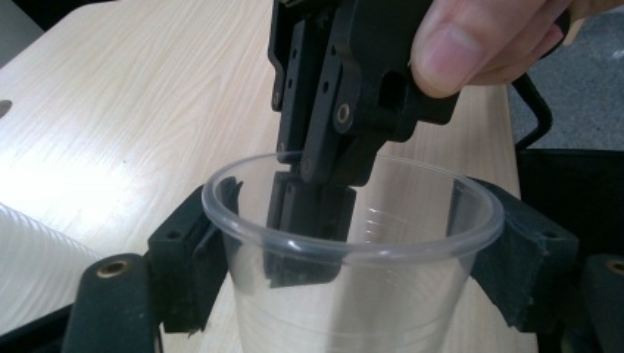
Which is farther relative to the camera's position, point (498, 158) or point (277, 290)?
point (498, 158)

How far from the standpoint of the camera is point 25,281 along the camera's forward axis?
140 mm

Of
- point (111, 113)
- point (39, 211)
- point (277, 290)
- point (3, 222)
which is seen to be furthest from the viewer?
point (111, 113)

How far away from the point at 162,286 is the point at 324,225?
0.055 meters

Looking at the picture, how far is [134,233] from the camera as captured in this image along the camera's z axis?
21.4cm

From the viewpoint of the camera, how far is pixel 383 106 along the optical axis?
0.085m

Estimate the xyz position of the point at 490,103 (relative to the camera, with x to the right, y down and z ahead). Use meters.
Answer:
(0.119, -0.049, 0.212)

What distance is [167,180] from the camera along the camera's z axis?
0.237m

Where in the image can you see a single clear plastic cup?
(353, 293)

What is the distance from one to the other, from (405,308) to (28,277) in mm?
166

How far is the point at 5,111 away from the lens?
0.354 meters

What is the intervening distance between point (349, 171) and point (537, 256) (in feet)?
0.167

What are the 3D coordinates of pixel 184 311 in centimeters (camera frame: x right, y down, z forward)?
(-2.8, 2.9, 6.9)

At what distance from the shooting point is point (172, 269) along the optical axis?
0.066 m

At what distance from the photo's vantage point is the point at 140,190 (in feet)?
0.775

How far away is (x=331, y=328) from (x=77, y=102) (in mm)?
384

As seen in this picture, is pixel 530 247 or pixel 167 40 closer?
pixel 530 247

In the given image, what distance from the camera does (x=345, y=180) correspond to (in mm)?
100
